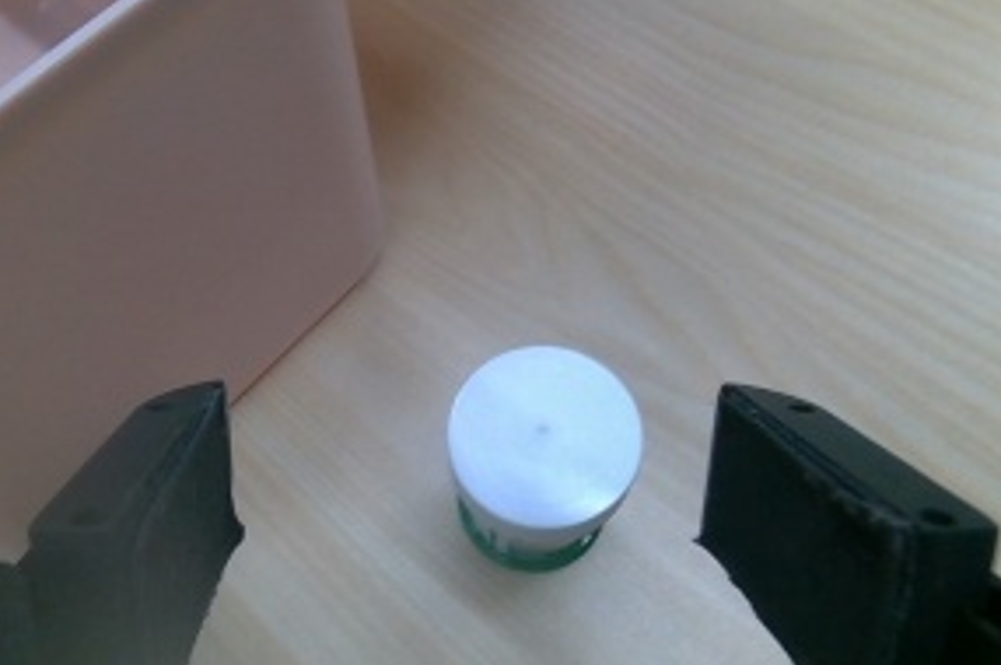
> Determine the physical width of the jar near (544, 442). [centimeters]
3.8 cm wide.
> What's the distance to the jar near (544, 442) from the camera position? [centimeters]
About 15.6 cm from the camera.
